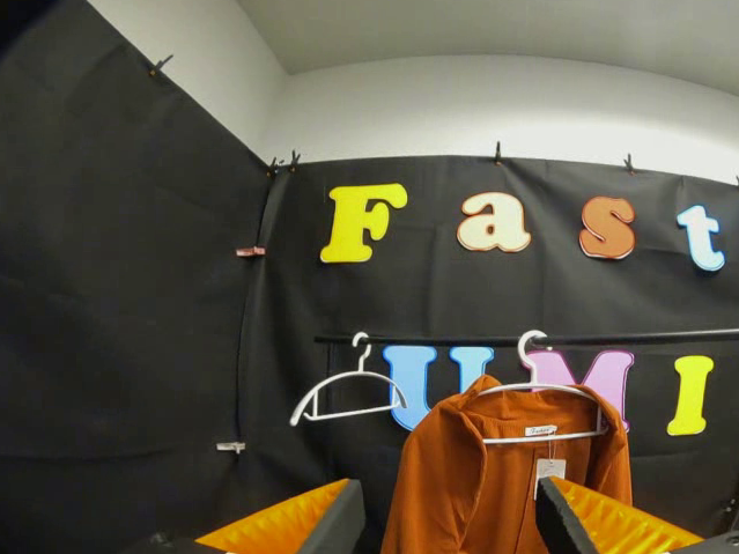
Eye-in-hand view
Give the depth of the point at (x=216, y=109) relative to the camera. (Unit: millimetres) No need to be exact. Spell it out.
One thousand eight hundred eight millimetres.
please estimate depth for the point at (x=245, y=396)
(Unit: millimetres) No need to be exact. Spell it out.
One thousand one hundred thirty-four millimetres.
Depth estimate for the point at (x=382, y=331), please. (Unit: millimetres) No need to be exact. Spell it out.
One thousand one hundred thirty-four millimetres.
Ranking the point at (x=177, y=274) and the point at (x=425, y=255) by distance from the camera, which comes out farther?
The point at (x=425, y=255).
